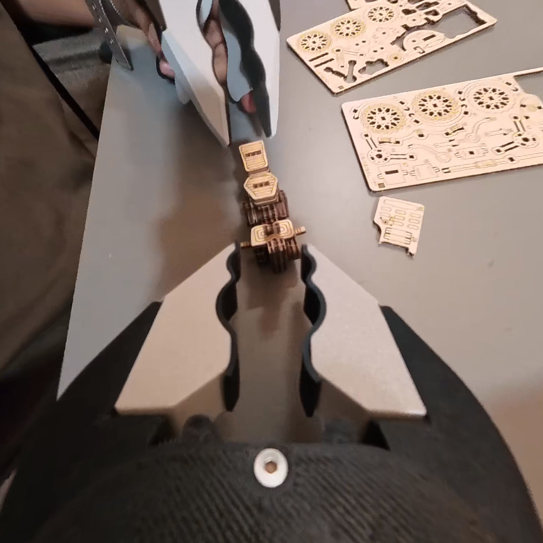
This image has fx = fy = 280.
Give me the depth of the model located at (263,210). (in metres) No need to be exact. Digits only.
0.16
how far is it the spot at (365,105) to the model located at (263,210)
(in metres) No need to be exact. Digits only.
0.14
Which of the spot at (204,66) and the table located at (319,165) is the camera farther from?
table located at (319,165)
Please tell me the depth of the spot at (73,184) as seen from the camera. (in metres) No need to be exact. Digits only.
0.24
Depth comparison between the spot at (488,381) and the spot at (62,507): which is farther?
spot at (488,381)
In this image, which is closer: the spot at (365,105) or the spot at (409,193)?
spot at (409,193)
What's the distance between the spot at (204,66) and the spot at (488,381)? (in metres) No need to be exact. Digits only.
0.23
